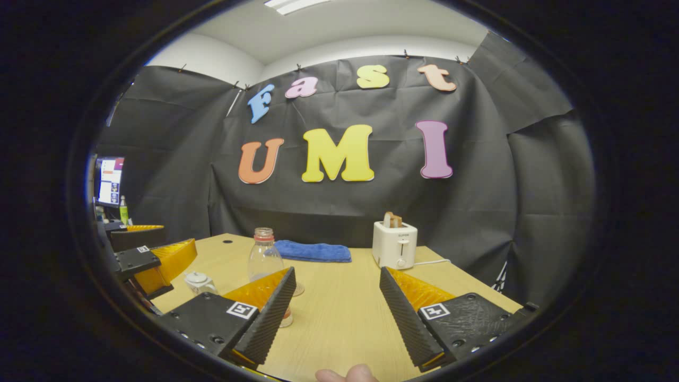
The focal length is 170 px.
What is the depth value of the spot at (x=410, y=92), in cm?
74.0cm
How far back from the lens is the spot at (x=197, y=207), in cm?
93.3cm
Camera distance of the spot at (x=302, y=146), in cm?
87.8cm
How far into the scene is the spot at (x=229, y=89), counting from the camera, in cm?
106.2cm
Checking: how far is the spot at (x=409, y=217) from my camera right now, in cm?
71.7cm
